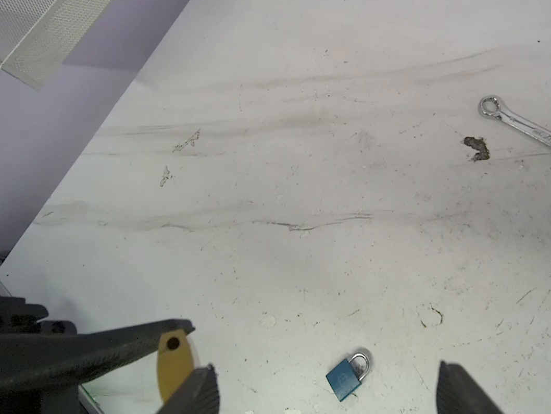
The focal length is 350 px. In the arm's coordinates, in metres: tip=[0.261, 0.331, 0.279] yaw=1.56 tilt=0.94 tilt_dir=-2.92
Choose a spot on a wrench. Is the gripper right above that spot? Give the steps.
Wrench: pixel (493, 109)
Where the gripper would land: (405, 363)
Gap right in the image ≈ 0.119 m
Gap up in the image ≈ 0.232 m
Image right, in the arm's axes = (cos(yaw), sin(yaw)) = (cos(1.56), sin(1.56)) = (0.011, 1.000)
Image up, in the arm's axes = (-sin(yaw), cos(yaw)) = (-1.000, 0.011)
Move = gap right × image right + gap up × image up = 0.119 × (0.011, 1.000) + 0.232 × (-1.000, 0.011) = (-0.231, 0.122) m
Goal = tip + move = (0.261, 0.331) + (-0.231, 0.122) = (0.030, 0.453) m
Length of the move = √((-0.231)² + 0.122²) = 0.261 m
Lined up (within 0.02 m)? 0.261 ≥ 0.02, so no
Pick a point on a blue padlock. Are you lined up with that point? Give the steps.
Blue padlock: pixel (344, 378)
Where the gripper would land: (405, 363)
Gap right in the image ≈ -0.054 m
Gap up in the image ≈ -0.011 m
Image right, in the arm's axes = (cos(yaw), sin(yaw)) = (cos(1.56), sin(1.56)) = (0.011, 1.000)
Image up, in the arm's axes = (-sin(yaw), cos(yaw)) = (-1.000, 0.011)
Move = gap right × image right + gap up × image up = -0.054 × (0.011, 1.000) + (-0.011) × (-1.000, 0.011) = (0.010, -0.054) m
Goal = tip + move = (0.261, 0.331) + (0.010, -0.054) = (0.271, 0.277) m
Length of the move = √(0.010² + (-0.054)²) = 0.055 m
Lined up (within 0.02 m)? 0.055 ≥ 0.02, so no
